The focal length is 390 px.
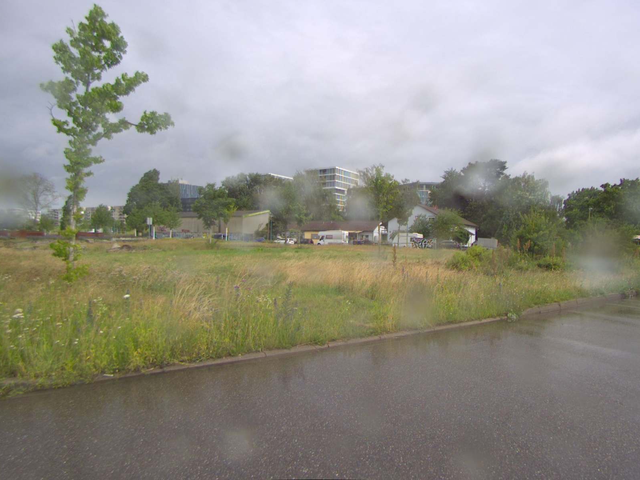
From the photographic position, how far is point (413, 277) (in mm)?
10434

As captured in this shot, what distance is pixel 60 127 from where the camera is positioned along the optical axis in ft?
24.2

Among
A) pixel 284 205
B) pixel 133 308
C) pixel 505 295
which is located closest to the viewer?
pixel 133 308

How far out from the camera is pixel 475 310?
807cm

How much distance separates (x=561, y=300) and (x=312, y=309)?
664cm

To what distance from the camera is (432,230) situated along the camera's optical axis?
6575 cm

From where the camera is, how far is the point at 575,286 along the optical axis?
36.3ft

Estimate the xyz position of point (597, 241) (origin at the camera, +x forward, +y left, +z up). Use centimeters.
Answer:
(2041, -1438, -4)

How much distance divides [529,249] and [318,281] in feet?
49.5

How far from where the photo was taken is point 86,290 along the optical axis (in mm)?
6606

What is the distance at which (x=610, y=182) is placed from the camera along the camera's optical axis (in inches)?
2149

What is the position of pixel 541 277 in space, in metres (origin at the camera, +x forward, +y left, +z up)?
(12.25, -6.90, -1.10)

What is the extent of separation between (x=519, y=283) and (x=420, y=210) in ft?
204

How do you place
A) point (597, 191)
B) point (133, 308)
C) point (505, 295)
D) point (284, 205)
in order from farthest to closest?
point (597, 191)
point (284, 205)
point (505, 295)
point (133, 308)

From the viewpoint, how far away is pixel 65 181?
24.0ft

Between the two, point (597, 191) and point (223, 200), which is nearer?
point (223, 200)

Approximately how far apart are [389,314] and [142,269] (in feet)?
20.5

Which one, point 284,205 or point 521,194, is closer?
point 521,194

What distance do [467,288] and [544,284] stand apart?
11.5 feet

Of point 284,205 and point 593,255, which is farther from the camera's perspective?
point 284,205

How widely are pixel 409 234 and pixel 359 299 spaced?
56104 millimetres

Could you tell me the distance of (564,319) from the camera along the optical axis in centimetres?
993

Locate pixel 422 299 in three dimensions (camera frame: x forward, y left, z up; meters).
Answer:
(8.51, -2.21, -1.23)
